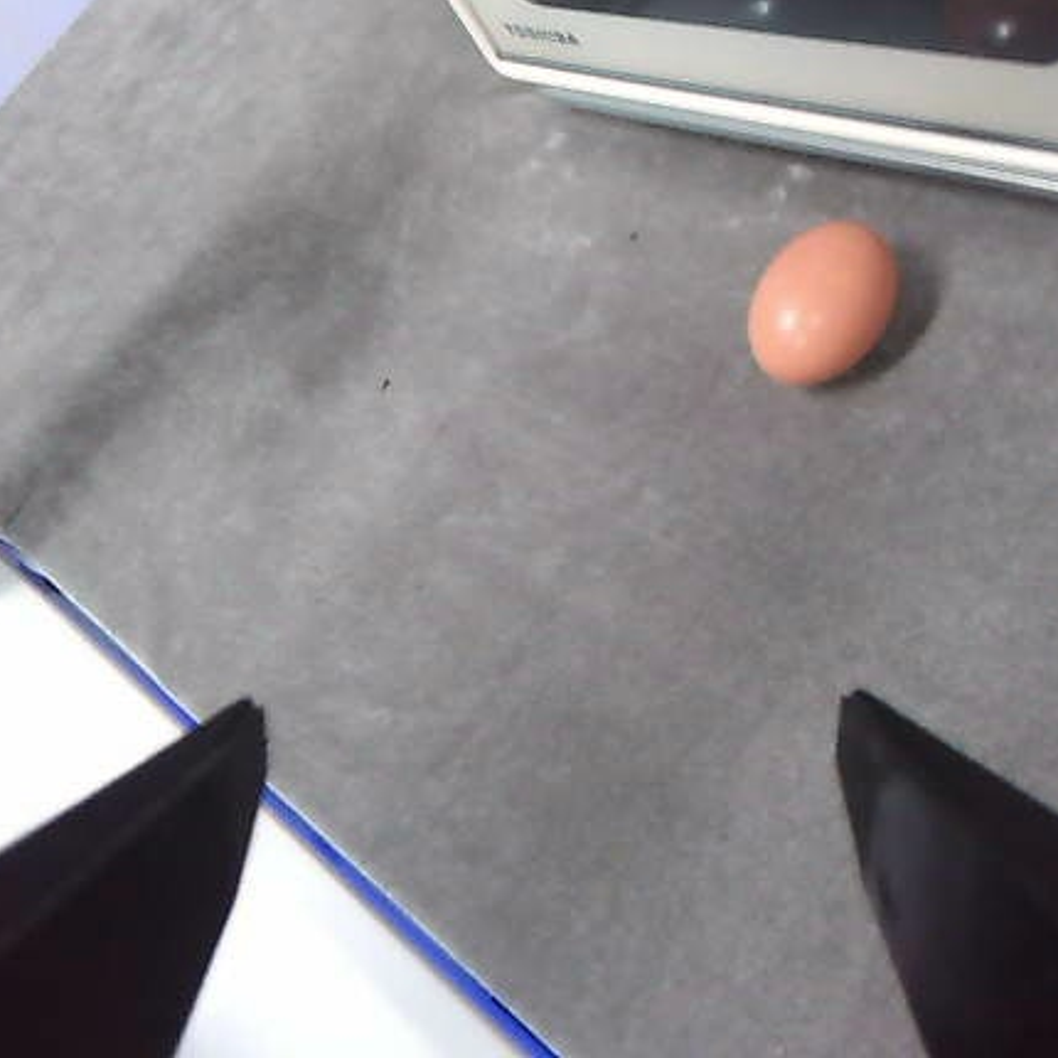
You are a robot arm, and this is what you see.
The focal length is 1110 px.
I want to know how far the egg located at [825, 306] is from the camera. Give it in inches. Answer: 13.8
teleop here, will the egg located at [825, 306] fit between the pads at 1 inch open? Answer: No.
